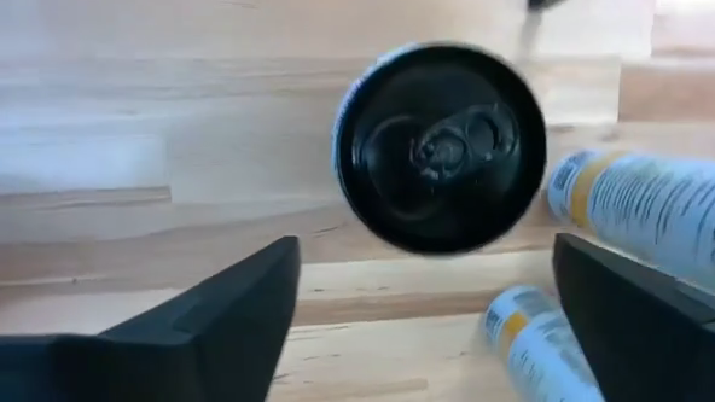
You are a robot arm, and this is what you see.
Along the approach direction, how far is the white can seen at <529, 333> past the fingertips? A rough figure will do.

about 9 centimeters

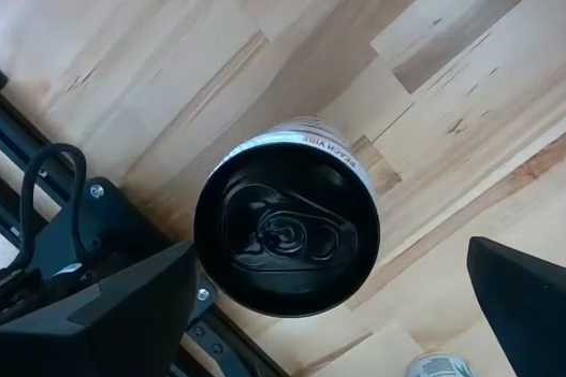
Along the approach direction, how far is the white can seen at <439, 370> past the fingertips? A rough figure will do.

about 11 centimeters

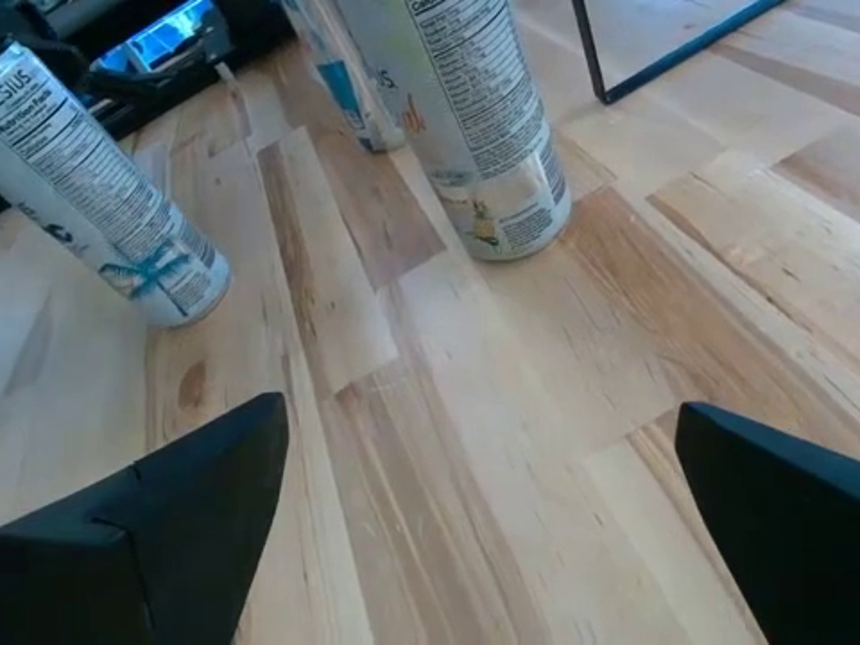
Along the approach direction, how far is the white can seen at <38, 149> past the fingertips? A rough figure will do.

about 18 centimeters

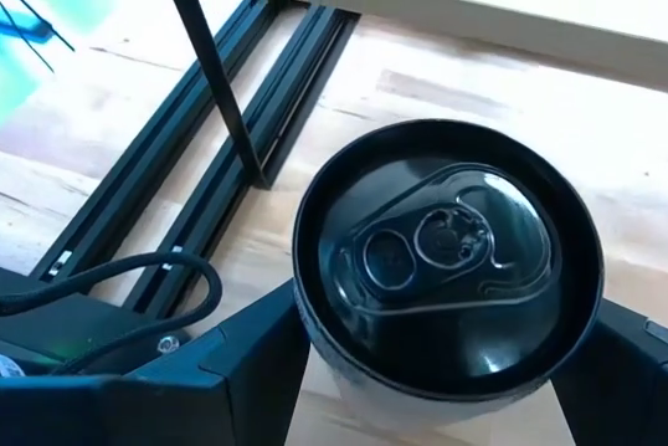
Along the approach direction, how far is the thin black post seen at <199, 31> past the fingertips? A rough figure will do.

about 7 centimeters

